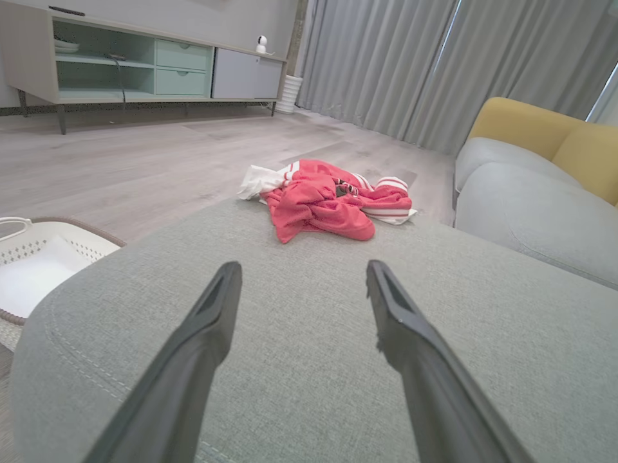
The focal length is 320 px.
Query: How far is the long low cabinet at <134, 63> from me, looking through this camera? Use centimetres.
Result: Maybe 164 centimetres.
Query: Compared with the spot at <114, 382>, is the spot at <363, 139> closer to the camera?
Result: No
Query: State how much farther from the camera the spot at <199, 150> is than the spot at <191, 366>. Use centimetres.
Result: Looks like 163 centimetres.
